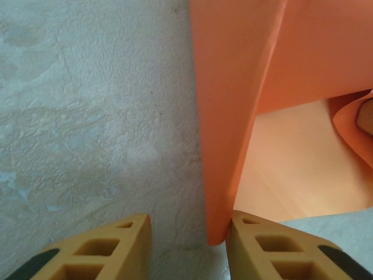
How far is it, along the gripper's heading, from the fingertips to the paper seen at <223, 146>? Measure in inches. Digits only. Answer: 0.5
I'd like to know the vertical offset, gripper frame, from my fingers' line to the paper seen at <223, 146>. Measure in inches. Digits only. Use signs: + is up. Answer: 1.1
gripper to the paper seen at <223, 146>: go left or go right? Answer: right
